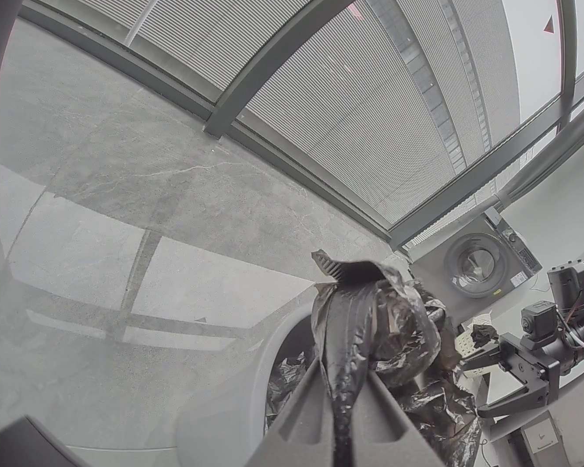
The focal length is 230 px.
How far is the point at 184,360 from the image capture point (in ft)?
0.977

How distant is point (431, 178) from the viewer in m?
1.279

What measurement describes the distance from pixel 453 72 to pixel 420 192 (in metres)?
0.797

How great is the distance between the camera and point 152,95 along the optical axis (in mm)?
618

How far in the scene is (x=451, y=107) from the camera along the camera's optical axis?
35.28 inches

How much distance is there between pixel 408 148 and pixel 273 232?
91.4 centimetres

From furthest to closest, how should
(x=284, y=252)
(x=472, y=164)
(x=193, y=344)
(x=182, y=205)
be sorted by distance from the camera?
1. (x=472, y=164)
2. (x=284, y=252)
3. (x=182, y=205)
4. (x=193, y=344)

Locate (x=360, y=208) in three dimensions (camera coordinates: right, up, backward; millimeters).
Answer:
(422, 155, -1356)

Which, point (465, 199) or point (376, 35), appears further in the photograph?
point (465, 199)

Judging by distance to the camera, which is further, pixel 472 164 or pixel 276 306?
pixel 472 164

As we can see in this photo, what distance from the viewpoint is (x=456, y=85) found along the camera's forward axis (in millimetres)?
803

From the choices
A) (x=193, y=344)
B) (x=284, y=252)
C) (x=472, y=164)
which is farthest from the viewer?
(x=472, y=164)

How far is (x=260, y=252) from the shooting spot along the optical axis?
22.50 inches

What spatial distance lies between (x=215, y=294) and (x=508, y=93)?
1.730 metres

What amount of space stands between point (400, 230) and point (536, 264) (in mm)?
1000

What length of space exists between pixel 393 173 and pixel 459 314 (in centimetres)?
107.8

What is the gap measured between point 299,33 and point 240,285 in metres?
0.726

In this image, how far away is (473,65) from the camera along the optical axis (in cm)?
71.7

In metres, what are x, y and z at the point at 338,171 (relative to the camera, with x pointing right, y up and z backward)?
(0.228, 0.314, -1.116)

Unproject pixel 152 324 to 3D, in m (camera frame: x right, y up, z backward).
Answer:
(-0.207, -0.129, -0.301)

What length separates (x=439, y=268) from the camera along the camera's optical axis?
4.554ft

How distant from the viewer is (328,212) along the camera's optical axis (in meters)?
1.088

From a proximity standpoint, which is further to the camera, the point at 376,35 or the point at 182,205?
the point at 376,35
